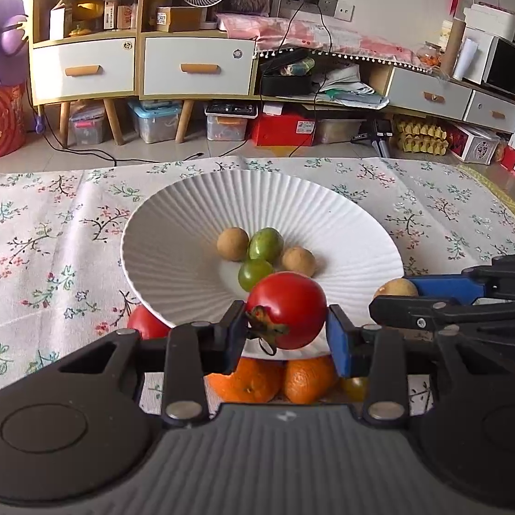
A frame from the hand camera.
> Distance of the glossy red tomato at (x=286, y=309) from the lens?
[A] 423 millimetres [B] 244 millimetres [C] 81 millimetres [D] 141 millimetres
[D] 141 millimetres
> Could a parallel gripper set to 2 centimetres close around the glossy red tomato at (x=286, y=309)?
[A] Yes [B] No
[B] No
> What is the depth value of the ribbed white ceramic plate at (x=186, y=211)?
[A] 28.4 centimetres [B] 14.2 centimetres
[A] 28.4 centimetres
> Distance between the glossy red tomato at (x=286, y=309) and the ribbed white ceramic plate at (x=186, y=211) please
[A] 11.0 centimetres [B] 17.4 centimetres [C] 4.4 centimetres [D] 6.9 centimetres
[B] 17.4 centimetres
